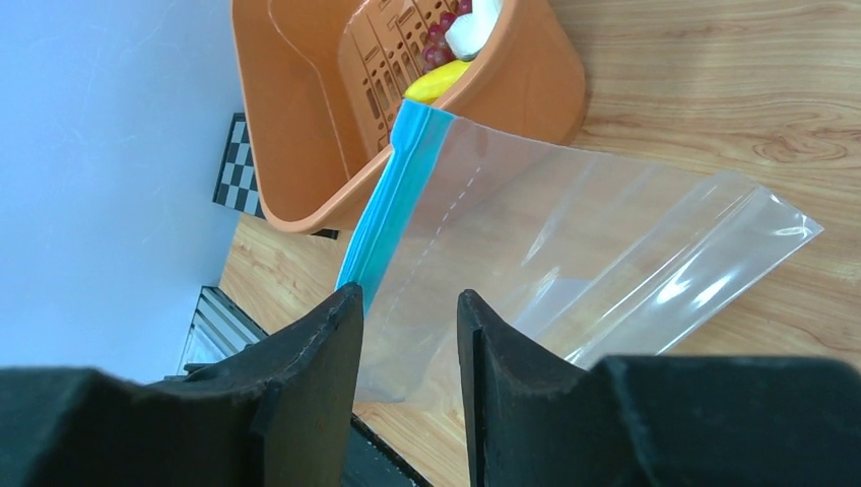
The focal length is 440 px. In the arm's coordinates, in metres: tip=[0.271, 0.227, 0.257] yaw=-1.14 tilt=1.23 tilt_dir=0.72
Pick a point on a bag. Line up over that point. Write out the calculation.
Bag: at (608, 246)
Where the gripper would land: (621, 325)
Gap right in the image ~ 0.002 m
Gap up in the image ~ 0.057 m
Image right, in the arm's axes = (cos(yaw), sin(yaw)) = (cos(-1.14), sin(-1.14)) = (0.418, -0.909)
Image up, in the arm's axes = (-sin(yaw), cos(yaw)) = (0.909, 0.418)
Move = gap right * image right + gap up * image up = 0.002 * (0.418, -0.909) + 0.057 * (0.909, 0.418) = (0.053, 0.022) m
Target = tip + move = (0.271, 0.227) + (0.053, 0.022) = (0.324, 0.249) m
Length of the move = sqrt(0.053**2 + 0.022**2) = 0.057 m
Lined up before moving (within 0.02 m)? 0.057 >= 0.02, so no
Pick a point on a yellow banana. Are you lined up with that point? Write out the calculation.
Yellow banana: at (425, 90)
Where the gripper would land: (621, 325)
Gap right in the image ~ -0.130 m
Gap up in the image ~ 0.218 m
Image right, in the arm's axes = (cos(yaw), sin(yaw)) = (cos(-1.14), sin(-1.14)) = (0.418, -0.909)
Image up, in the arm's axes = (-sin(yaw), cos(yaw)) = (0.909, 0.418)
Move = gap right * image right + gap up * image up = -0.130 * (0.418, -0.909) + 0.218 * (0.909, 0.418) = (0.144, 0.209) m
Target = tip + move = (0.271, 0.227) + (0.144, 0.209) = (0.415, 0.436) m
Length of the move = sqrt(0.144**2 + 0.209**2) = 0.254 m
Lined up (within 0.02 m)? 0.254 >= 0.02, so no
